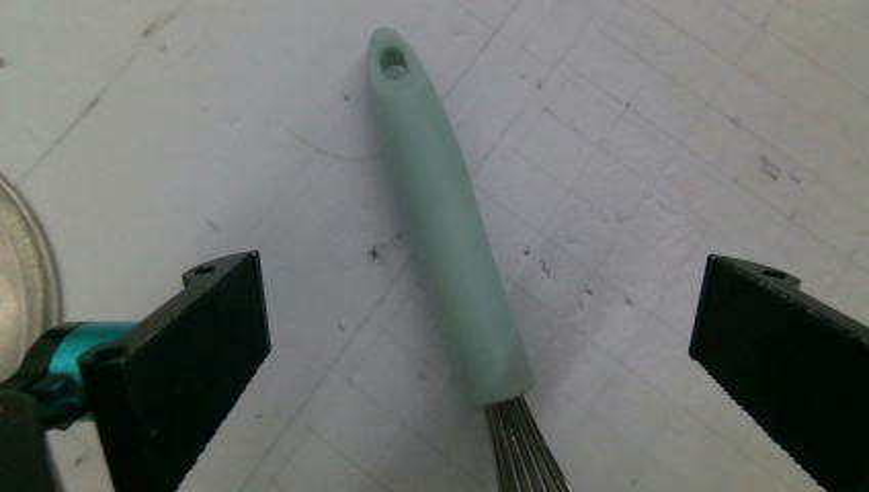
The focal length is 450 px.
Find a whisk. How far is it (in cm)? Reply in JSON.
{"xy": [427, 169], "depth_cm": 13.6}
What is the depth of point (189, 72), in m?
0.161
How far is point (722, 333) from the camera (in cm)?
8.8
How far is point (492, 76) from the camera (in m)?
0.164
